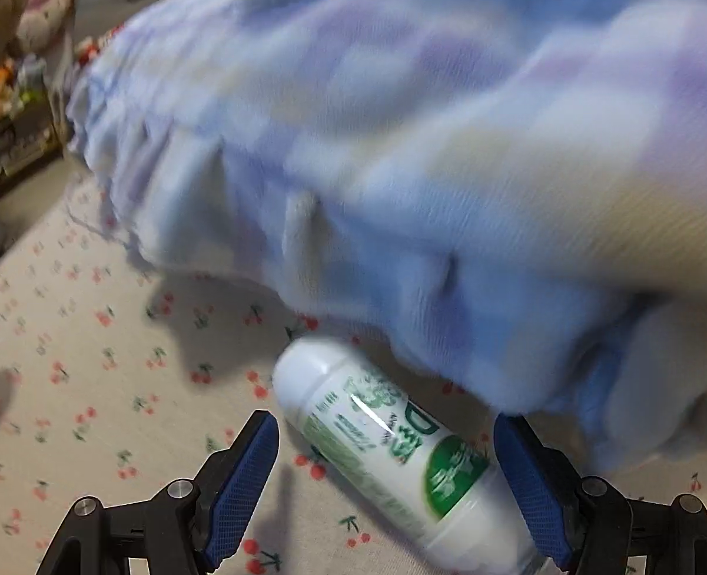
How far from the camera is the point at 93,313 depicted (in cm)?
18.1

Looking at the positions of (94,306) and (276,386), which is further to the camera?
(94,306)

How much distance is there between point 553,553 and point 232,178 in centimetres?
14.4

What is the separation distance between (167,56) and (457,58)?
0.581ft

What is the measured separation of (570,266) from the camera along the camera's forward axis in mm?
53

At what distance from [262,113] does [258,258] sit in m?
0.053

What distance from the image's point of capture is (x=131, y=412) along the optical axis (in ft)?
0.461

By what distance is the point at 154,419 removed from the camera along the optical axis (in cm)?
14.0

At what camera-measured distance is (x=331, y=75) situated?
0.096 m

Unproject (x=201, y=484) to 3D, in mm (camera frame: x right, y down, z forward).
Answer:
(-39, 47, 75)

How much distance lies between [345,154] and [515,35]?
0.057 m

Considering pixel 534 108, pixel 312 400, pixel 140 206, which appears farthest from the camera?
pixel 140 206

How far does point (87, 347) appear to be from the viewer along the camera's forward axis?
16.4 cm

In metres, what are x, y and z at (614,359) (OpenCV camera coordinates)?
(0.051, 0.013, 0.057)

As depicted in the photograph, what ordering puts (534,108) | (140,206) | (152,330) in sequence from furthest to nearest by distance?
(152,330)
(140,206)
(534,108)

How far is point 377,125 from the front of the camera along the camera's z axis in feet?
0.293

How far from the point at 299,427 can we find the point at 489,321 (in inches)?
2.93

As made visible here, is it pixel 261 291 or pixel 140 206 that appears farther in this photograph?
pixel 261 291

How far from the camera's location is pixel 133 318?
0.178 metres

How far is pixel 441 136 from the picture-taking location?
0.070 metres

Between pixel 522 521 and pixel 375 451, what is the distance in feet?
0.161

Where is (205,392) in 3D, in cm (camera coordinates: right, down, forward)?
(-6.8, 4.6, 15.0)
